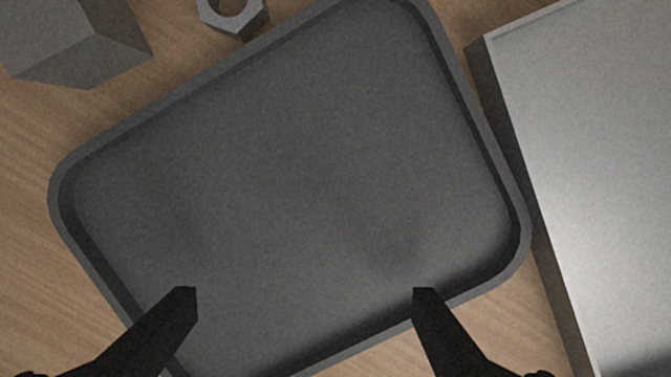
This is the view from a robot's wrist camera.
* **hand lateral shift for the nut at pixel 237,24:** 2.6 centimetres to the left
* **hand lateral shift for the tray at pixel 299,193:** 0.4 centimetres to the left
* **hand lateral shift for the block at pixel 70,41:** 7.8 centimetres to the left
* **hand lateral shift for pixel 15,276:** 15.1 centimetres to the left
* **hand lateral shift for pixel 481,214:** 8.2 centimetres to the right
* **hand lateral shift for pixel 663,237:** 16.8 centimetres to the right
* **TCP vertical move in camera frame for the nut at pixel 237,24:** up
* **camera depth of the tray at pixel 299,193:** 15.1 centimetres
